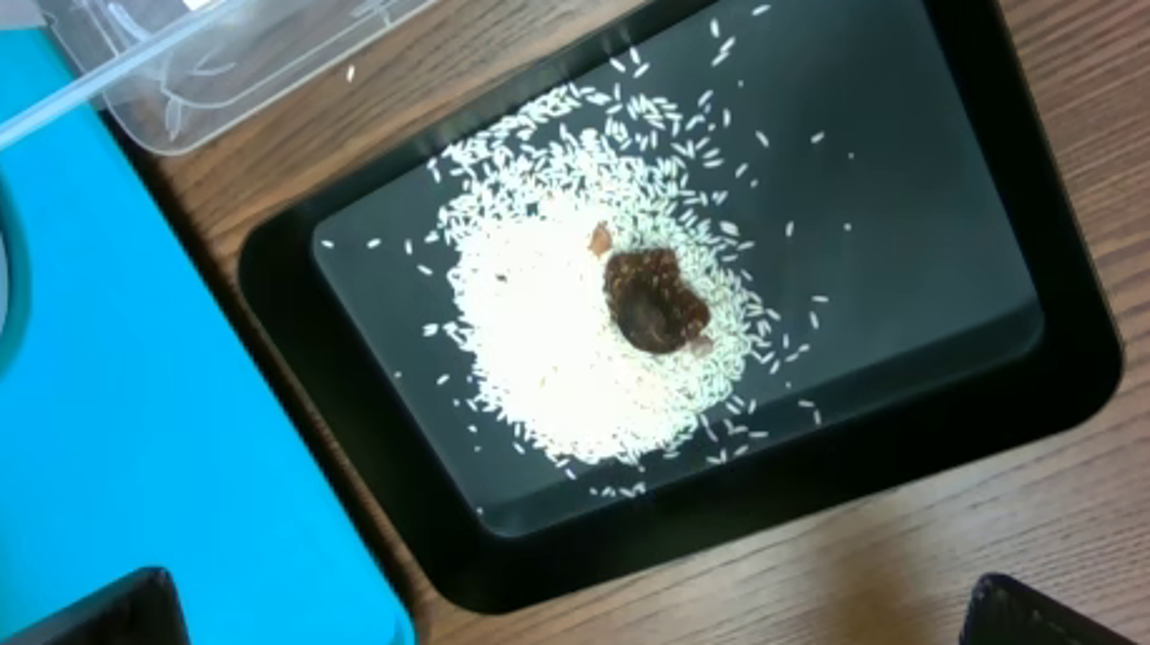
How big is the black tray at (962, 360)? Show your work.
True size ≈ 28.6 cm
Edge pixels: (370, 485), (1035, 116)
Size in the image = √((1035 - 370)² + (485 - 116)²) = 761 px
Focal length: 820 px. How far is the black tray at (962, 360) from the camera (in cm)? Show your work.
Distance = focal length × true size / size in the image = 820 × 28.6 / 761 = 30.8 cm
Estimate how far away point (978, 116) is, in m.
0.275
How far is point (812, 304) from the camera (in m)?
0.309
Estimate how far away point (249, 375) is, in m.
0.369
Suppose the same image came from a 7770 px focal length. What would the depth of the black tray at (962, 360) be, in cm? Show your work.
Distance = focal length × true size / size in the image = 7770 × 28.6 / 761 = 292.0 cm
